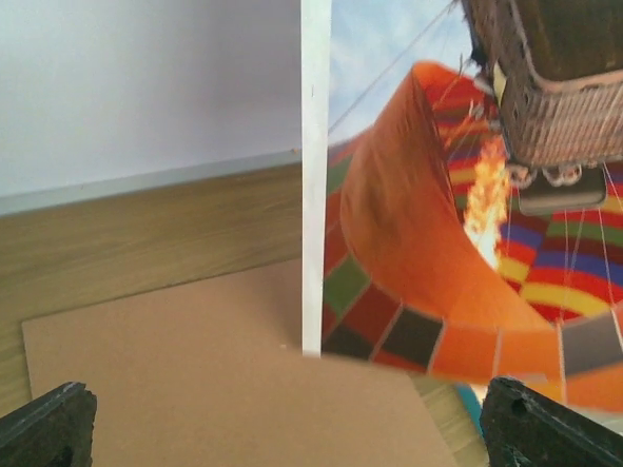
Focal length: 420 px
What is the projected distance from the fingertips to the brown board at 224,401 along the approach direction?
Answer: 181 mm
how much do we shift the wrist sideways to center the fingers on the brown board at 224,401
Answer: 50 mm to the left
